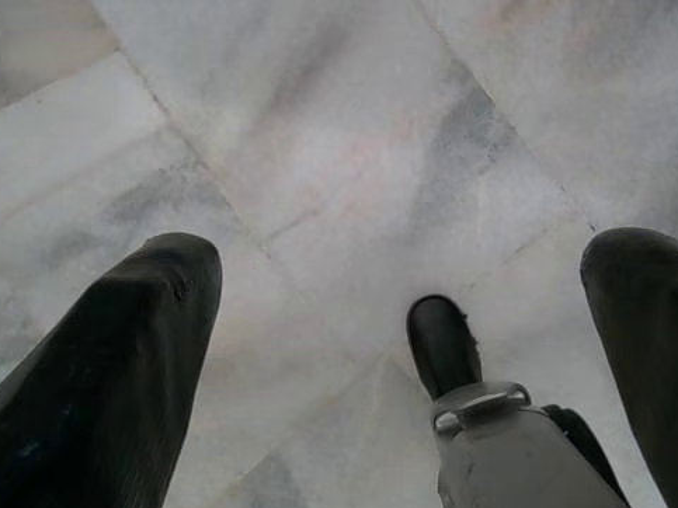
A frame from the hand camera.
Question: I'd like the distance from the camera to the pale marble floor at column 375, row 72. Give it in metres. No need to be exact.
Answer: 0.66m

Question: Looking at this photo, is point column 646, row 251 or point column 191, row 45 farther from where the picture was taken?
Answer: point column 191, row 45

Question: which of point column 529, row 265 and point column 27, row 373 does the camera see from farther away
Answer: point column 529, row 265

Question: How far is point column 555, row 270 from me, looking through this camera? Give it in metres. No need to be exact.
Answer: 0.64m

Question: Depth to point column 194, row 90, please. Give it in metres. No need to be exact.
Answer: 0.68m

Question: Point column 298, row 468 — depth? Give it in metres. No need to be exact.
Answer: 0.67m

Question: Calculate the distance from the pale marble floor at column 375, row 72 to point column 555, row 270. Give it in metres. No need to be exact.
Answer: 0.31m

